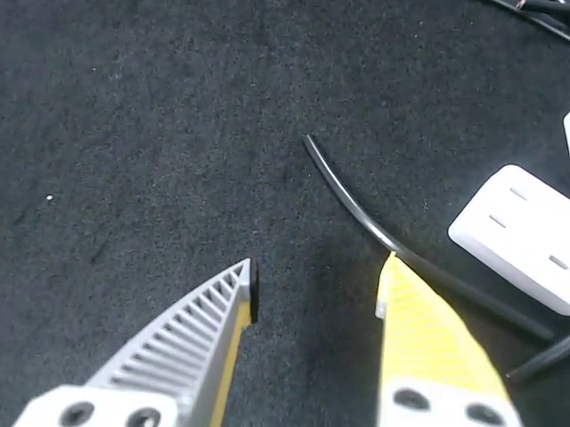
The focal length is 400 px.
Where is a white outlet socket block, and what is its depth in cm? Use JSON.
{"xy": [513, 226], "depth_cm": 13.5}
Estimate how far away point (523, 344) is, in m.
0.14
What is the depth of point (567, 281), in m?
0.13
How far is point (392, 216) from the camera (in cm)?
15.8
